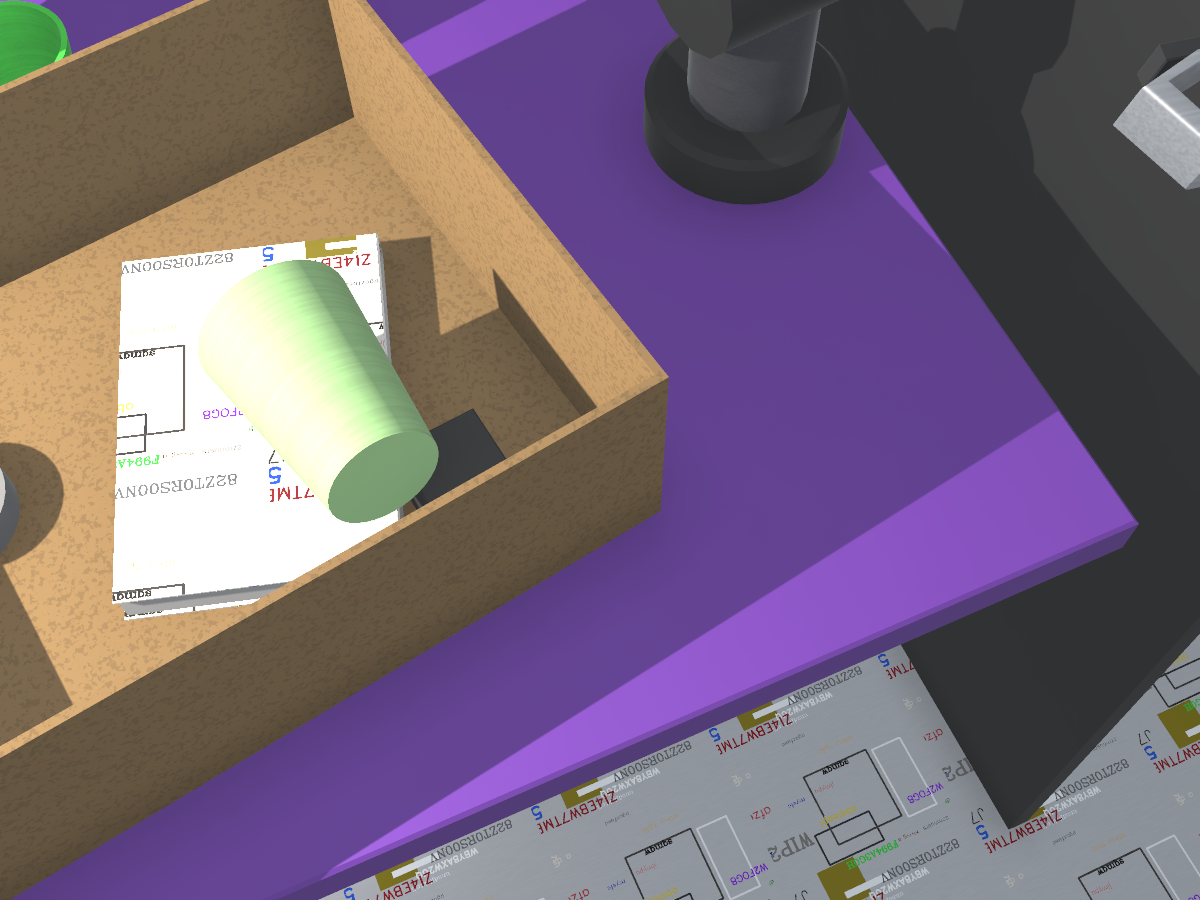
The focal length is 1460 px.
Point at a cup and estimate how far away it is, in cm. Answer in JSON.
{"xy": [319, 388], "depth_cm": 61.8}
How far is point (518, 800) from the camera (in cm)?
64.2
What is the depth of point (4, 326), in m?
0.750
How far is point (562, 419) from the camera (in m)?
0.720
